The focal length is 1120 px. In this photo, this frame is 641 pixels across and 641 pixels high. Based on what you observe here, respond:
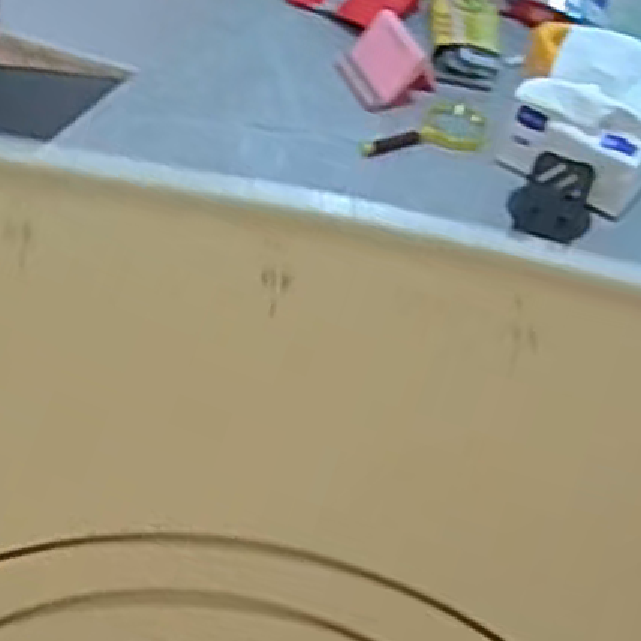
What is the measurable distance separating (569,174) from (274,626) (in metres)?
0.830

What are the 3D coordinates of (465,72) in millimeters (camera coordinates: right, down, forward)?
(162, -277, 1273)

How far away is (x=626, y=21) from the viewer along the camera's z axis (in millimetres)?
1281

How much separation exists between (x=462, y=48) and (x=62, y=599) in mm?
1078

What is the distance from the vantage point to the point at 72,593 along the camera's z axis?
0.306 meters

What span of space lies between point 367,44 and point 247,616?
102.0 centimetres

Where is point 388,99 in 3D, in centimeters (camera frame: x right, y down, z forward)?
(7.2, -23.3, 120.3)

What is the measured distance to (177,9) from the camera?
251.4cm

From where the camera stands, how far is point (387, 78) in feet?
3.979

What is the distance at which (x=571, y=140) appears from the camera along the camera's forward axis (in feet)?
3.600

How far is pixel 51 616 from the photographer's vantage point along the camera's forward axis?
0.315 metres

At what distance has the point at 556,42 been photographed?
3.937 ft

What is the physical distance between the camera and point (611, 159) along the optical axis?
42.93 inches

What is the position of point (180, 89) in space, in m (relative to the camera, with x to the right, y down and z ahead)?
(-0.145, -0.239, 1.176)

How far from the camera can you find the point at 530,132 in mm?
1128

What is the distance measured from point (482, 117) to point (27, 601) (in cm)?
98.9
